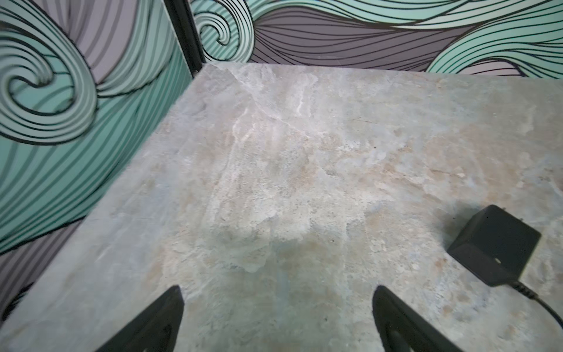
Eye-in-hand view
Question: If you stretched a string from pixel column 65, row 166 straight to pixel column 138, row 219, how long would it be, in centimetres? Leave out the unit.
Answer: 12.0

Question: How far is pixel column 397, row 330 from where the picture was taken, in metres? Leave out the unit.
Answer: 0.075

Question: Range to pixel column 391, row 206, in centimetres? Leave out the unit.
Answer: 19.9

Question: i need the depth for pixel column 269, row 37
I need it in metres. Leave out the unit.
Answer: 0.374

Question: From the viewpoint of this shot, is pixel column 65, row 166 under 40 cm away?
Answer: yes

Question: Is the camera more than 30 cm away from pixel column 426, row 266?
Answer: no

